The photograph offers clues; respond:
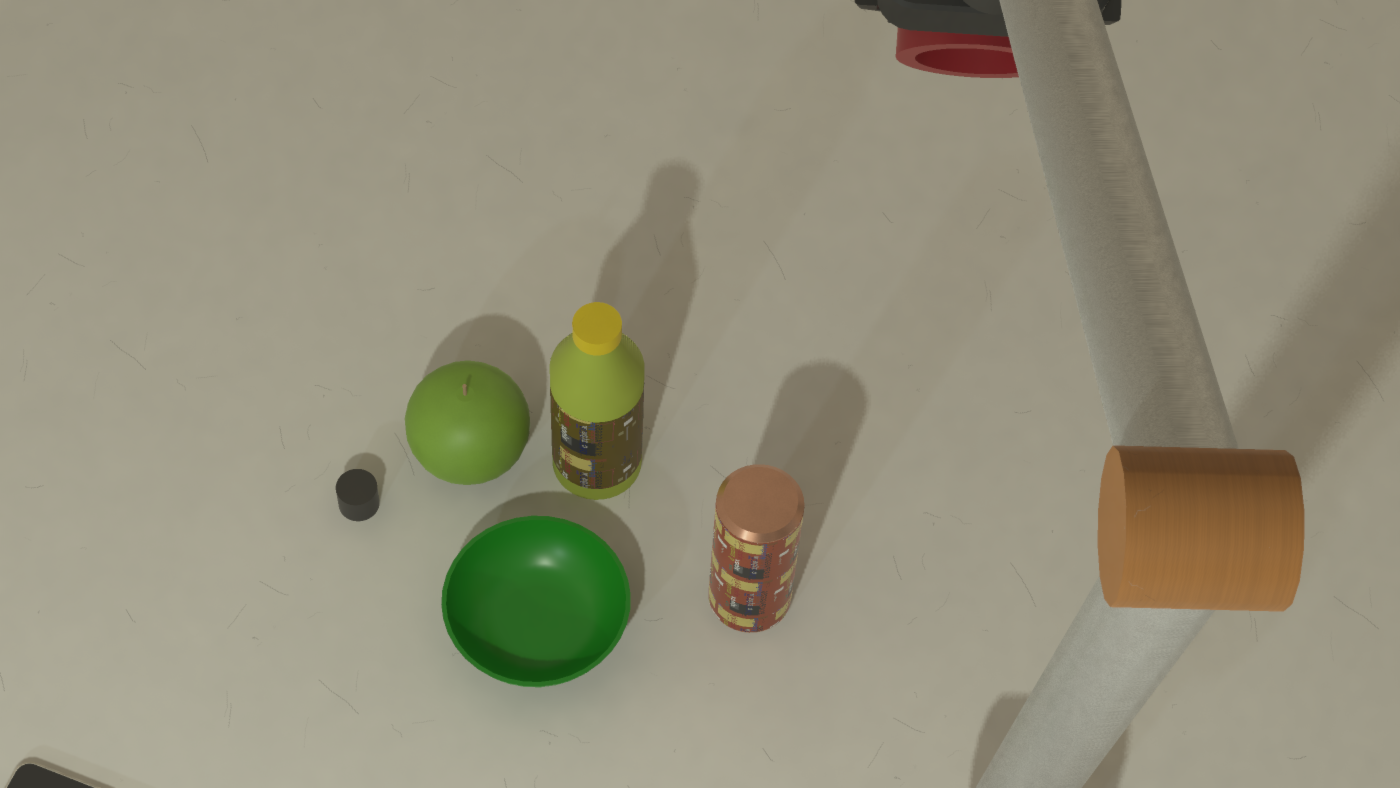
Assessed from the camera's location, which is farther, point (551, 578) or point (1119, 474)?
point (551, 578)

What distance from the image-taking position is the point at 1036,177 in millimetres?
1878

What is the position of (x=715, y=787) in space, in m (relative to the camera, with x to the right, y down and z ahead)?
(0.010, 0.242, 1.640)

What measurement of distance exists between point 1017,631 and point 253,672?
1.588 feet

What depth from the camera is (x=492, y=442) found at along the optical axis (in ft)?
5.536

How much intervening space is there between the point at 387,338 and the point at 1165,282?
0.841m

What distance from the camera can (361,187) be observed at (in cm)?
185.5

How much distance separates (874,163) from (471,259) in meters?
0.293

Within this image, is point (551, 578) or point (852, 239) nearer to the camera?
point (551, 578)

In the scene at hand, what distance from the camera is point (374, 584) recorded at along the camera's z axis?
1.702 metres

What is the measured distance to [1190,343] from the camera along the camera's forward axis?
102.1cm

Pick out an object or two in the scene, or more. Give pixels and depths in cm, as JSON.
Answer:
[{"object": "cylinder", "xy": [357, 495], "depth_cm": 170.8}, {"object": "bowl", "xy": [536, 601], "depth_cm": 169.5}]

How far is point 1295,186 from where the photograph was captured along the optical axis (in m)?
1.882

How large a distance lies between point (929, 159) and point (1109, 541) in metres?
0.945

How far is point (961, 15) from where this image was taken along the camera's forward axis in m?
1.516

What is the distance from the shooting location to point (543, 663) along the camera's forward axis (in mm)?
1674

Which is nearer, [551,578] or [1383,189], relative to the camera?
[551,578]

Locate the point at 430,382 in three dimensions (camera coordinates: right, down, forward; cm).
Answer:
(-17.2, -0.7, 170.0)
